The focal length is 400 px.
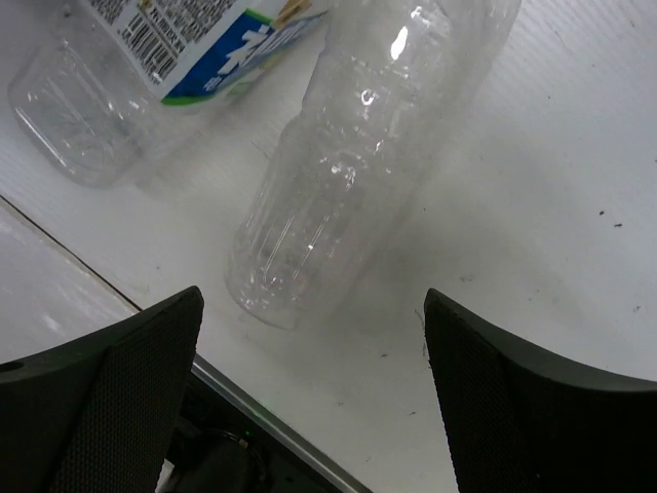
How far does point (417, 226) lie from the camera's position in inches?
8.73

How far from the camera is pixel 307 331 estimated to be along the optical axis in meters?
0.269

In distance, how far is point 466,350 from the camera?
0.334ft

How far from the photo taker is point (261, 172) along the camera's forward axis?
22.9 cm

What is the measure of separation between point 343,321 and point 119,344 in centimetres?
17.8

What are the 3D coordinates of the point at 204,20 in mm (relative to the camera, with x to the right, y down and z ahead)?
(-44, -82, 141)

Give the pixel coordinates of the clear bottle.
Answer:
(349, 176)

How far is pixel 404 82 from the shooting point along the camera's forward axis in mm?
192

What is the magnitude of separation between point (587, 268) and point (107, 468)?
22.6cm

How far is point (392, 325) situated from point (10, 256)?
0.281 meters

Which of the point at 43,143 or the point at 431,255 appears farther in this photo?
the point at 431,255

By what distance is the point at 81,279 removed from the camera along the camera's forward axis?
28.9 centimetres

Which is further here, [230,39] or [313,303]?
[313,303]

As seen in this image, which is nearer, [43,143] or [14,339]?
[43,143]

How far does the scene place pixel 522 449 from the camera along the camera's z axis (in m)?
0.073

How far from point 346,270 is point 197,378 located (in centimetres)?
15.3

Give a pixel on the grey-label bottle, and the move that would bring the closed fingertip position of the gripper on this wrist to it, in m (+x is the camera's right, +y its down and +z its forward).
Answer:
[154,62], offset (-0.060, -0.089, 0.001)

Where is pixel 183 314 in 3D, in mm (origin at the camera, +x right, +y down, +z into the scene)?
(-47, 20, 130)

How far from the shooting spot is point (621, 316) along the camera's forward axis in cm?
21.7
